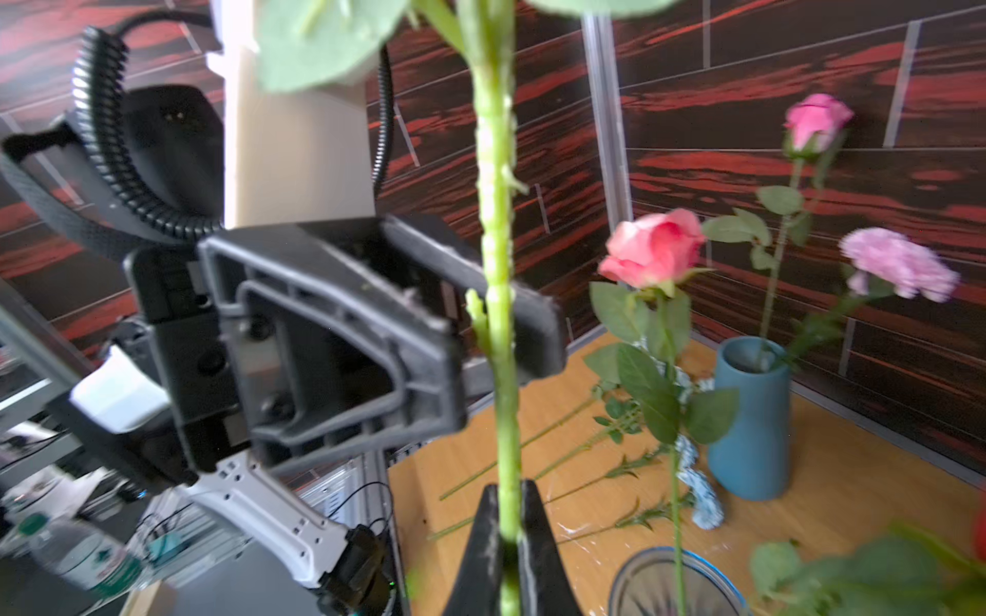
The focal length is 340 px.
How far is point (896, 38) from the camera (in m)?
0.349
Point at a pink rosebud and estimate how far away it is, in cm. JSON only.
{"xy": [816, 120], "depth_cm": 37.0}
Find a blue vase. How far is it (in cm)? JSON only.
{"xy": [752, 416], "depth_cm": 43.2}
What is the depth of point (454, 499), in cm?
63.6
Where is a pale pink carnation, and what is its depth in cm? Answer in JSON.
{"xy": [901, 261], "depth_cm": 27.8}
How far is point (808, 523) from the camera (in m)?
0.446
